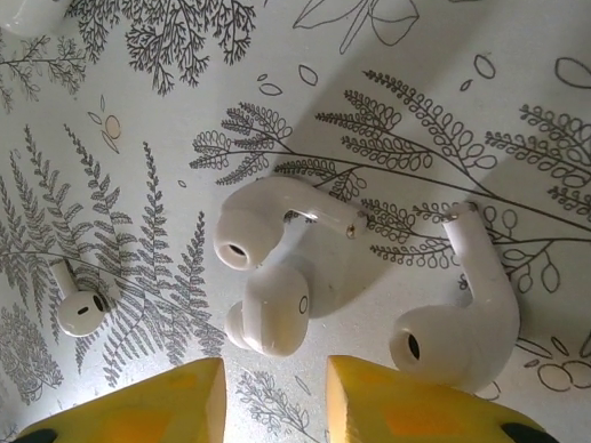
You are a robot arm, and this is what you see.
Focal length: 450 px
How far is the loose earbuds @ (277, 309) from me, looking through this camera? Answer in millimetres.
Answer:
98 mm or so.
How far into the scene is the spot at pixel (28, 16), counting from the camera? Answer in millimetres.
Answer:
Somewhere near 124 mm.
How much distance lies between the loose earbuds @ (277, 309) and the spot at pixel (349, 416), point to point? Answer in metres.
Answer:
Looks like 0.033 m.
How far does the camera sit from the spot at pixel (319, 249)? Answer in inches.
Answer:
4.0 in, roughly.
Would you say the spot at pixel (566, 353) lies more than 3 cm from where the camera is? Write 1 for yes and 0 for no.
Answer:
1
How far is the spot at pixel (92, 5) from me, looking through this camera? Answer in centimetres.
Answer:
Around 12.8 cm.
